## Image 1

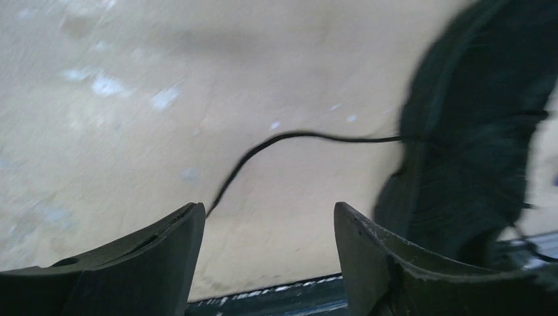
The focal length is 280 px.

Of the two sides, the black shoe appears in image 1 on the right.
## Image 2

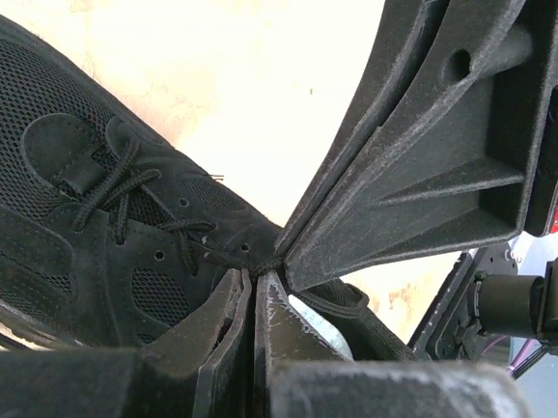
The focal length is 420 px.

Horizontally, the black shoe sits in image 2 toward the left.
